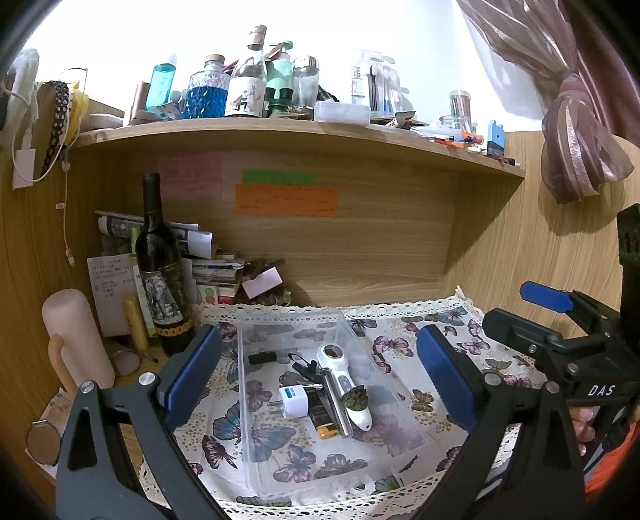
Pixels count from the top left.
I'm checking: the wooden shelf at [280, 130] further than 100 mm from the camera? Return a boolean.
true
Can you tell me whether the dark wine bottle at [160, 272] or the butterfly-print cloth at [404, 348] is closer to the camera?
It's the dark wine bottle.
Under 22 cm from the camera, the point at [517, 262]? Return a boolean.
false
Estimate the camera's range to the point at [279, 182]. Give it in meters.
Roughly 0.477 m from the viewpoint.
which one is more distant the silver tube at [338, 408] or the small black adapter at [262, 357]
Looks like the small black adapter.
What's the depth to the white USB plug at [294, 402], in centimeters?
24.8 cm.
